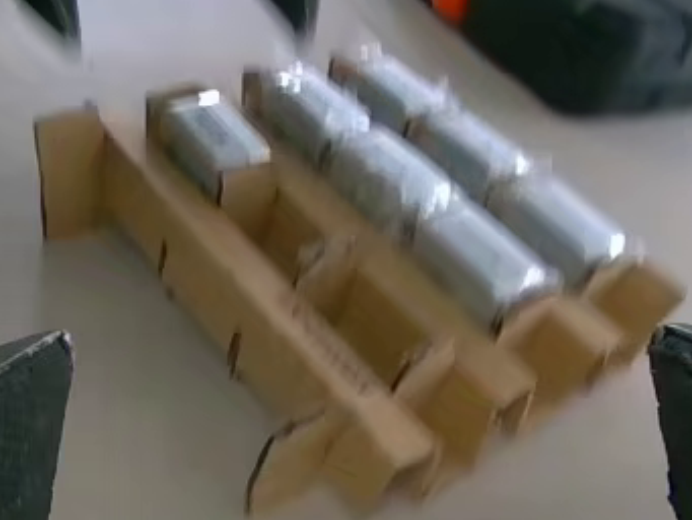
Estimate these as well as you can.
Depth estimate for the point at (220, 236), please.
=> 26 cm
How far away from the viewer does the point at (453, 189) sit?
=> 28 cm
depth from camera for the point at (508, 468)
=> 27 cm
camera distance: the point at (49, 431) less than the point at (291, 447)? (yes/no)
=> Yes
